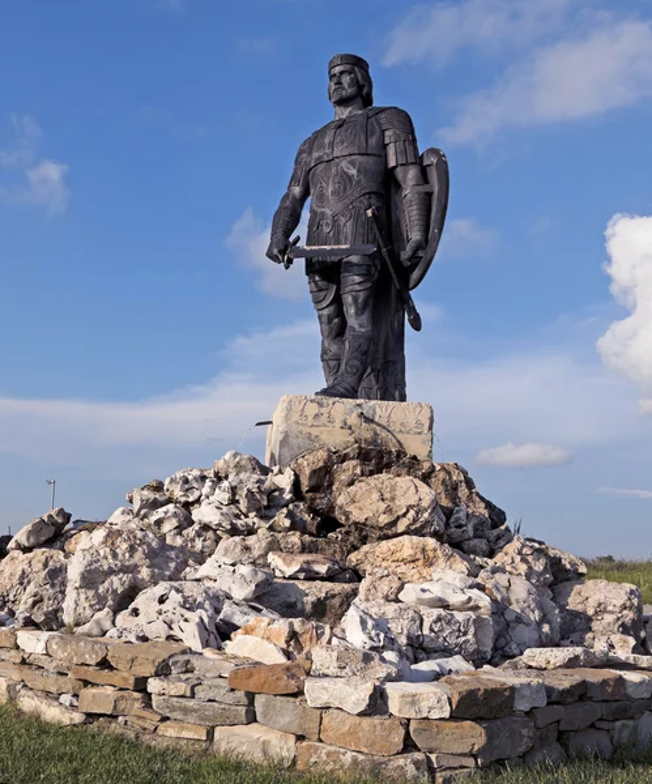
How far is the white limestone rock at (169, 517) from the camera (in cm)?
655.5
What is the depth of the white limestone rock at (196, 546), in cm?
640.6
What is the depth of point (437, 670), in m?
4.611
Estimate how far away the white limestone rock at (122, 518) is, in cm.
656.2
